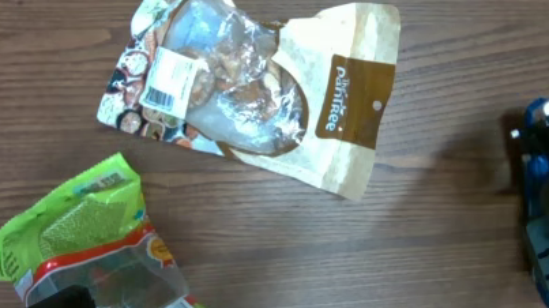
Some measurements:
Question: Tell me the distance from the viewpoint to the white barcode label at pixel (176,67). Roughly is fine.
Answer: 339 mm

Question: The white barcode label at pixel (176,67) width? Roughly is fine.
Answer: 36 mm

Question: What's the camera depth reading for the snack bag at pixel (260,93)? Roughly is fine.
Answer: 355 mm

